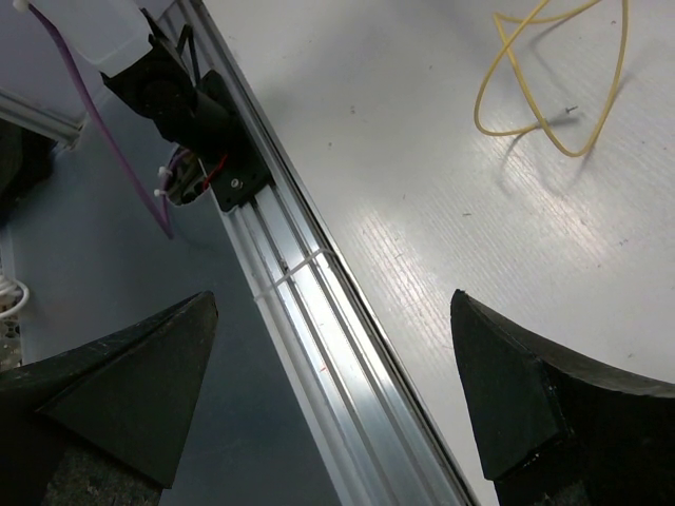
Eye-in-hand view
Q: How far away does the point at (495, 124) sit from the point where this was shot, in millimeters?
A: 337 mm
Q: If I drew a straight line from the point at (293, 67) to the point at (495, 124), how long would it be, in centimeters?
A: 24.5 cm
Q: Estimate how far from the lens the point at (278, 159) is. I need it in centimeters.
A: 44.8 cm
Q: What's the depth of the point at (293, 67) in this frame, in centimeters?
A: 46.6 cm
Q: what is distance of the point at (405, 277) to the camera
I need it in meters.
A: 0.346 m
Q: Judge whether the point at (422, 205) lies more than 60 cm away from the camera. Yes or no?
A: no
